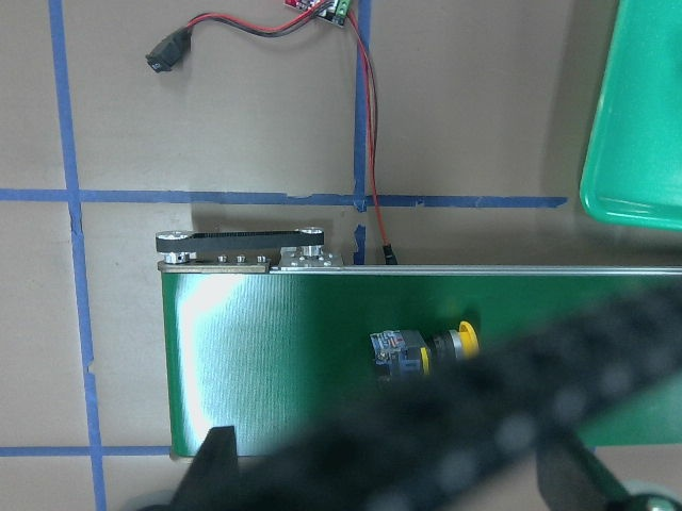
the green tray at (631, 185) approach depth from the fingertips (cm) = 29.2
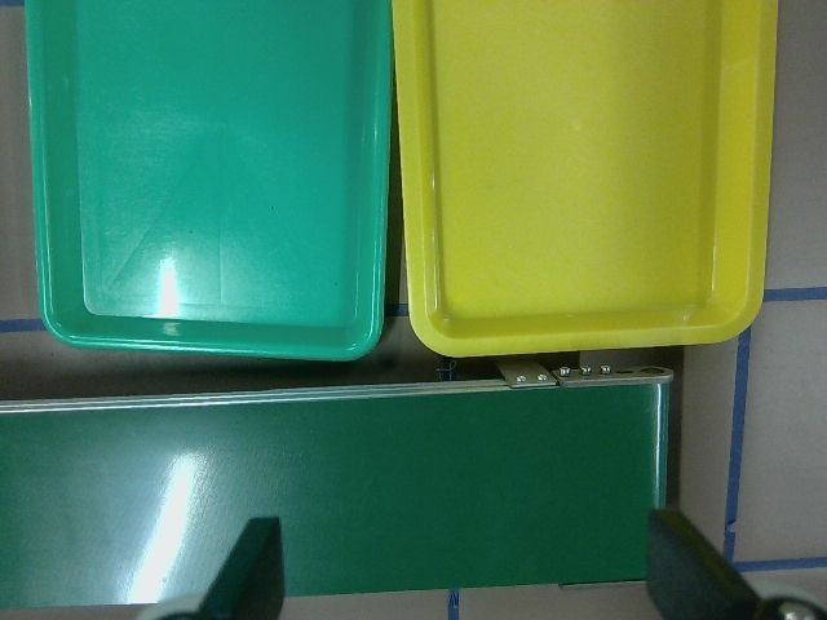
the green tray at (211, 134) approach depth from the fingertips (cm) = 30.1
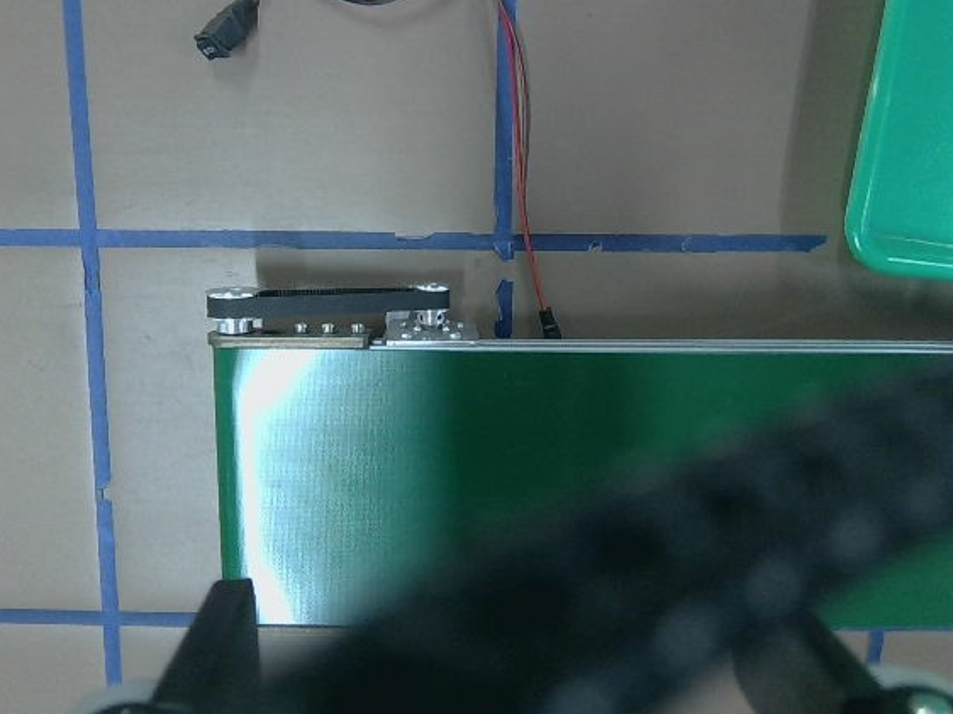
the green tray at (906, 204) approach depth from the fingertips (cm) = 29.9
